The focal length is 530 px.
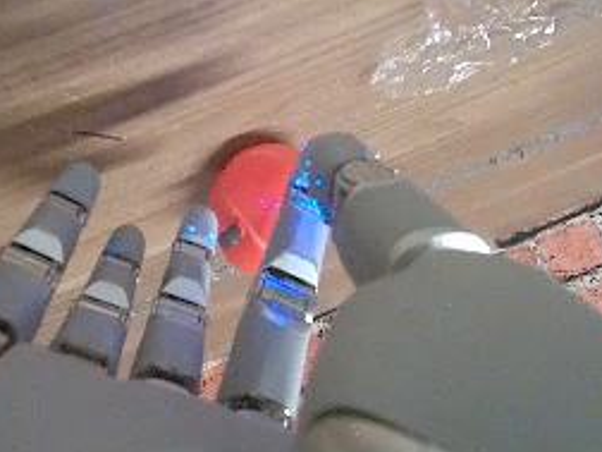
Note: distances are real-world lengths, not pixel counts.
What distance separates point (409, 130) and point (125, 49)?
19.3cm

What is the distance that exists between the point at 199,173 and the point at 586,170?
0.487 m

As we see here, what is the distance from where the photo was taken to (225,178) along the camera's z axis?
0.242 m

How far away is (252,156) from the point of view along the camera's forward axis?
0.786 ft

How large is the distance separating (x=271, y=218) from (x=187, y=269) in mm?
79

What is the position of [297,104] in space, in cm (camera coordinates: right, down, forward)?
(-0.4, -5.0, 24.4)

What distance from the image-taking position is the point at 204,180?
261 mm

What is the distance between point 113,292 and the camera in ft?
0.471

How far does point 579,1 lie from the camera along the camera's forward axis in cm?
28.9

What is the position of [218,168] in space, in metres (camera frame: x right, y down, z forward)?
(-0.042, -0.026, 0.258)

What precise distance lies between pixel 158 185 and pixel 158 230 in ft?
0.140

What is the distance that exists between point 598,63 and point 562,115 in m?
0.060

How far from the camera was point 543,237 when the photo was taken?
2.407ft

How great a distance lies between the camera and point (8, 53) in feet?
0.482

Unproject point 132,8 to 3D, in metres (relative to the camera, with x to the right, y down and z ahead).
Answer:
(-0.052, -0.061, 0.157)

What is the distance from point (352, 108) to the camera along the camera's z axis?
0.271 m

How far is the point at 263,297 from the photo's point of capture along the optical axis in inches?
5.38

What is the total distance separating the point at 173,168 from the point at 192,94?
0.045 metres
